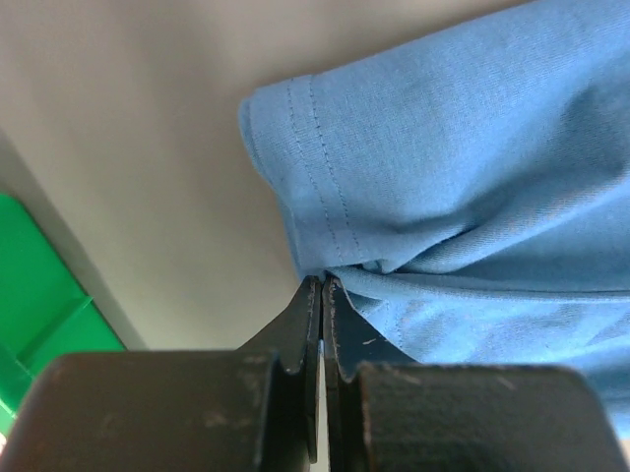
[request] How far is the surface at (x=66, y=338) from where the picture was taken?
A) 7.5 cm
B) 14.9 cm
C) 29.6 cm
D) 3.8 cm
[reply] B
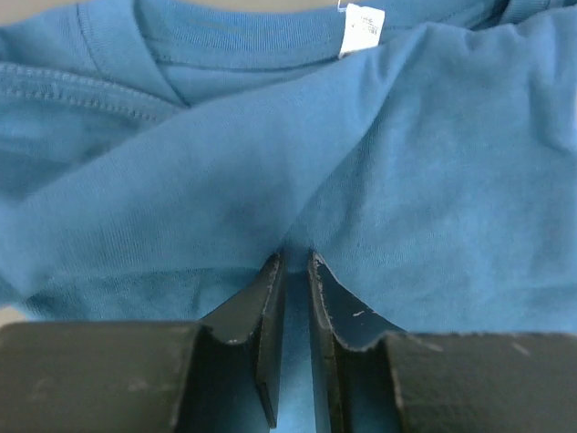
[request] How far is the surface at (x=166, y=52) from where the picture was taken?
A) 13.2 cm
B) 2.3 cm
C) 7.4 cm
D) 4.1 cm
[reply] A
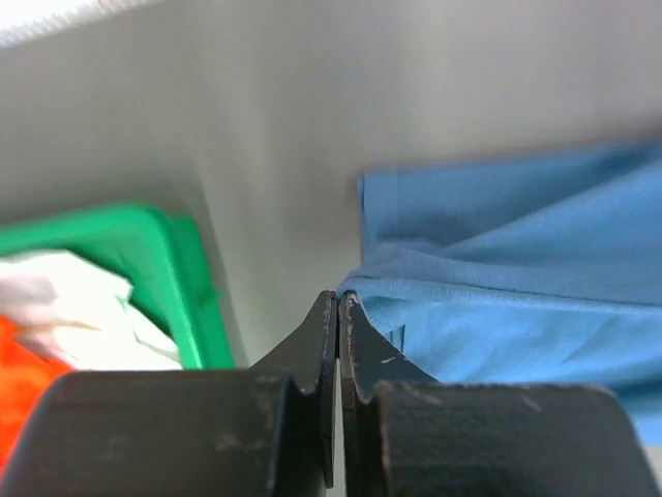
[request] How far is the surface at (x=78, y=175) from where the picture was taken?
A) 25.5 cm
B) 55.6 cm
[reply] A
